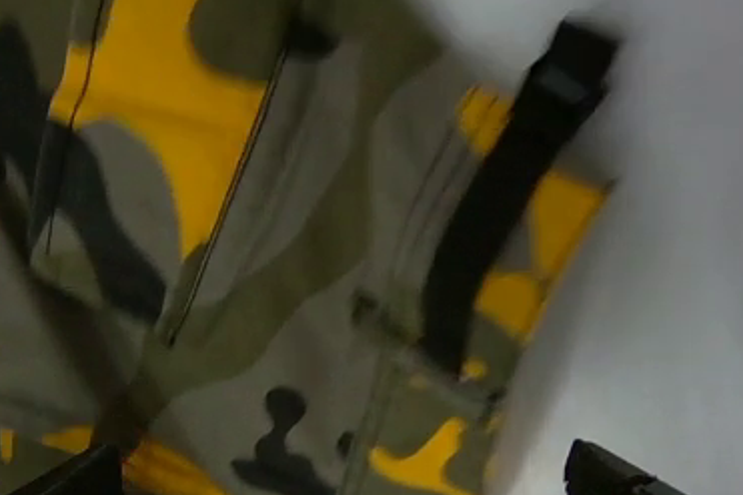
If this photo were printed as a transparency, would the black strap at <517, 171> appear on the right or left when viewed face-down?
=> Left.
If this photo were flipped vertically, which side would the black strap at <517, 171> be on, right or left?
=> Right.
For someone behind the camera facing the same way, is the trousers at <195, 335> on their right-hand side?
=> No.
